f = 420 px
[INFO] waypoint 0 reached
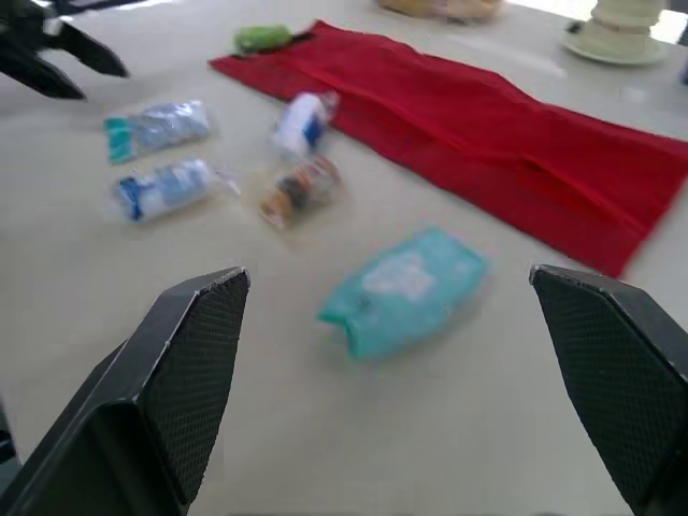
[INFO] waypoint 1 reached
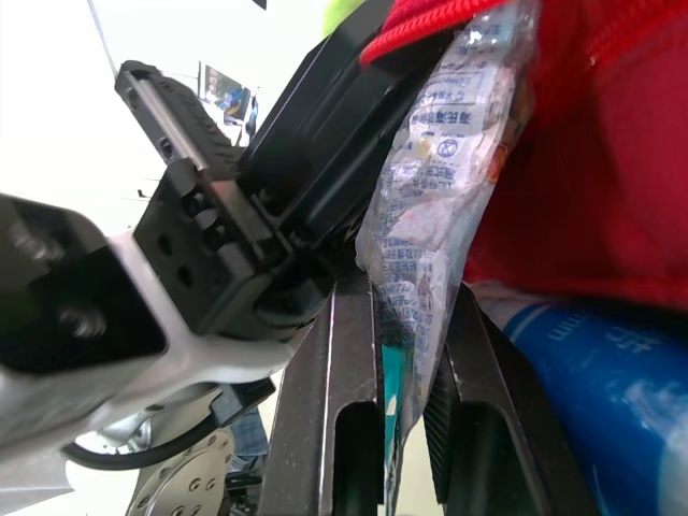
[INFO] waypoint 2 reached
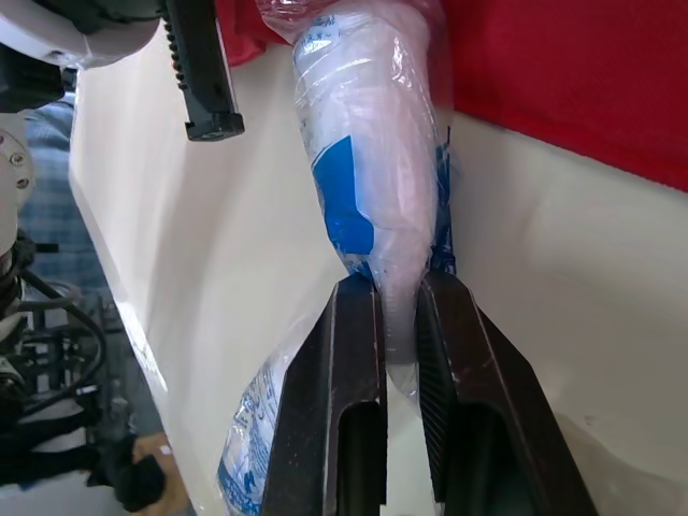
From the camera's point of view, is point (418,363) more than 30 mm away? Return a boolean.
True
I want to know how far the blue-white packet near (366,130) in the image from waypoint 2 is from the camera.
83 mm.
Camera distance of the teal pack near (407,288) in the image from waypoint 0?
227 mm.
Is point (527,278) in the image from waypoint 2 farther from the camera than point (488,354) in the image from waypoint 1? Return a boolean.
True
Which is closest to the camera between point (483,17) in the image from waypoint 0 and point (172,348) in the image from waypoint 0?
Point (172,348) in the image from waypoint 0.
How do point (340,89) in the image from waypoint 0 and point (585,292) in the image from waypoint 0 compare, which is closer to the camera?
Point (585,292) in the image from waypoint 0.
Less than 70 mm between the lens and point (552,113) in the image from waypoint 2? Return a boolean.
False
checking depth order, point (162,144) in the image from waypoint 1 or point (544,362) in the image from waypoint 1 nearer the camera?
Point (544,362) in the image from waypoint 1.
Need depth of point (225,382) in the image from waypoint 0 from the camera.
85 mm.
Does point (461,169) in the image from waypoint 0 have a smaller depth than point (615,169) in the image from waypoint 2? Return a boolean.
False
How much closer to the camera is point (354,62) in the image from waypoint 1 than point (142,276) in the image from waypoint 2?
215 mm.
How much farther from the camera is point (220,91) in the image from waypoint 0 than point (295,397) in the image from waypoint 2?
393 mm.
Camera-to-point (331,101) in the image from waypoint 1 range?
84 mm.
